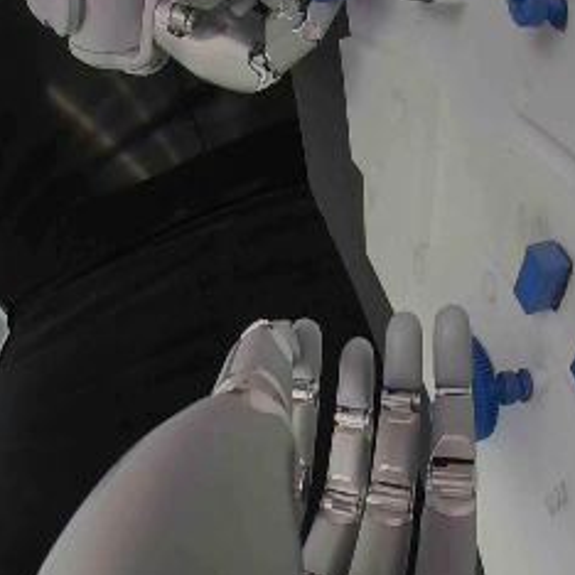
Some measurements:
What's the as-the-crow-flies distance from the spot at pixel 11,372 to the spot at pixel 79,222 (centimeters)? That's roughly 60.3 cm.
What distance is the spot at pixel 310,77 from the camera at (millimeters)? Estimated at 492 mm.
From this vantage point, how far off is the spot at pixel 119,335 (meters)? 0.989 m.
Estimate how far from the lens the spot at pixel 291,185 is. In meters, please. 1.203 m.
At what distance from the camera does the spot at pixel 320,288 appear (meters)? 0.894 m, roughly.
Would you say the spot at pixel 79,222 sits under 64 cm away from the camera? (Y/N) N
